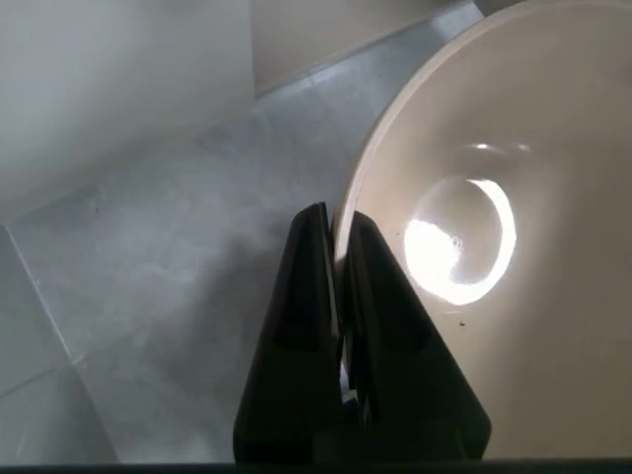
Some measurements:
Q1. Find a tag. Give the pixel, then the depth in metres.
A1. No tag in view.

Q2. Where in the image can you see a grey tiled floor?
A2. (132, 263)

